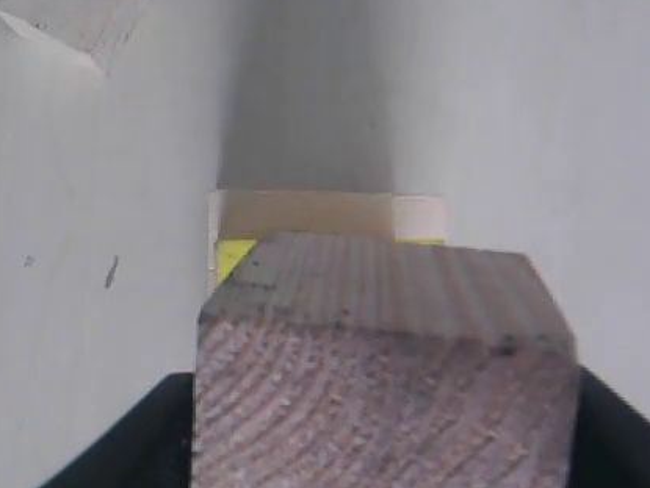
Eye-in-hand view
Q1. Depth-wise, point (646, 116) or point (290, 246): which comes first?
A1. Point (290, 246) is closest.

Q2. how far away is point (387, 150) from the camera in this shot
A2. I'd say 13.6 inches.

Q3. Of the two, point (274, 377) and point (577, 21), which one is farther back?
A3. That's point (577, 21).

